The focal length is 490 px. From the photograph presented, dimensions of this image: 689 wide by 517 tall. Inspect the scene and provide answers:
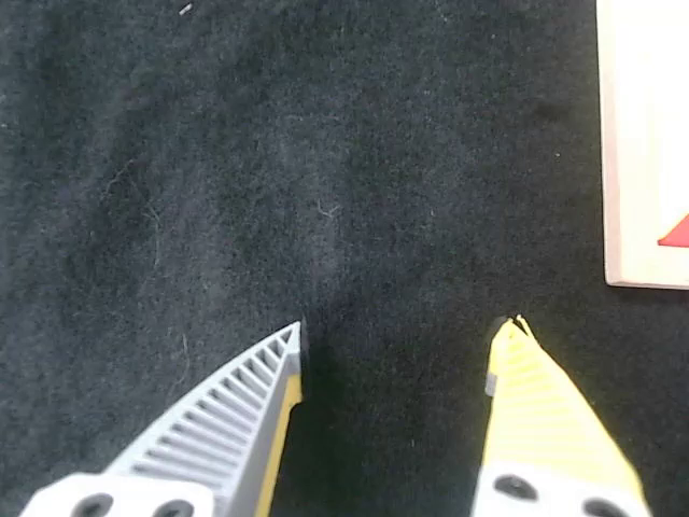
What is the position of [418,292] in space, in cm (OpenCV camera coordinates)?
(2.4, 1.1, 13.7)

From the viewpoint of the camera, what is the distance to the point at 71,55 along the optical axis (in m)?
0.147

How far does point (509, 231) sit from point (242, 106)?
3.34 inches

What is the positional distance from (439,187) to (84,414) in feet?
0.386

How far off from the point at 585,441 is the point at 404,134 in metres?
0.090

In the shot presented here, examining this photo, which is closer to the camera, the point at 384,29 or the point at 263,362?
the point at 263,362

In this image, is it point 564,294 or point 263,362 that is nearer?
point 263,362

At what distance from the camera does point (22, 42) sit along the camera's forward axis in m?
0.148

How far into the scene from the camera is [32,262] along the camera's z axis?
0.141m

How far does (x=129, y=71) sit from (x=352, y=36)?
0.067m

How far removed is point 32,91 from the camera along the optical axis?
5.77 inches

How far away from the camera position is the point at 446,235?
13.8 centimetres

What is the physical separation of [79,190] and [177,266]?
37 mm

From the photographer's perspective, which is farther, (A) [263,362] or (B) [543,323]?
(B) [543,323]

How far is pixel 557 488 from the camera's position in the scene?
77mm

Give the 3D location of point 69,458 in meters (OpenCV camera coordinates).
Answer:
(-0.072, 0.056, 0.135)

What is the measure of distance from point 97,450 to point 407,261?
0.328 ft

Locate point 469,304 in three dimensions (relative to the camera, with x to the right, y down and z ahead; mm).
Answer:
(38, 14, 136)

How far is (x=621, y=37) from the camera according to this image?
0.454ft

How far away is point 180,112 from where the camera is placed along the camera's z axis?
144mm

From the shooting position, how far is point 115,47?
0.147 m
